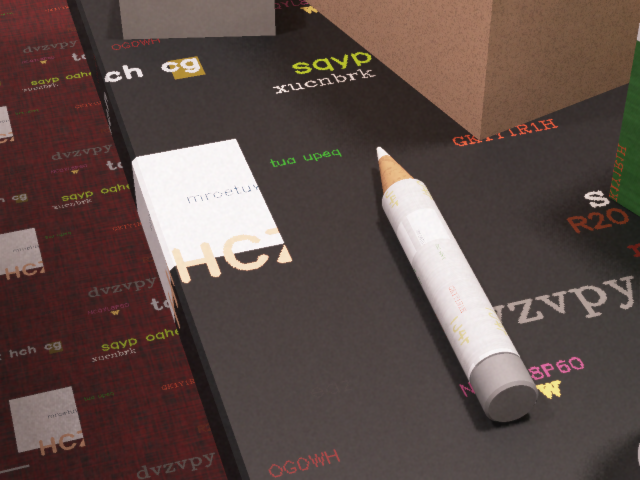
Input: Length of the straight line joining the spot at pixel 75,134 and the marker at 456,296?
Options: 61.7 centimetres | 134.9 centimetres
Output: 134.9 centimetres
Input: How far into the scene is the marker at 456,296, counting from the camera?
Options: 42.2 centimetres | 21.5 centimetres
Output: 42.2 centimetres
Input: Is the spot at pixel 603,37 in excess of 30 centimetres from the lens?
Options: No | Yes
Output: Yes
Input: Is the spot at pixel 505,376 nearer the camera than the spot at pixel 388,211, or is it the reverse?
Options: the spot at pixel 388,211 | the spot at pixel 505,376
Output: the spot at pixel 505,376
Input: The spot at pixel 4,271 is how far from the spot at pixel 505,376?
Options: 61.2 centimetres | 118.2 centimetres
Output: 118.2 centimetres
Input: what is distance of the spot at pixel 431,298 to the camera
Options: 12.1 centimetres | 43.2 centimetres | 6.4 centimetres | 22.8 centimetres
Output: 43.2 centimetres
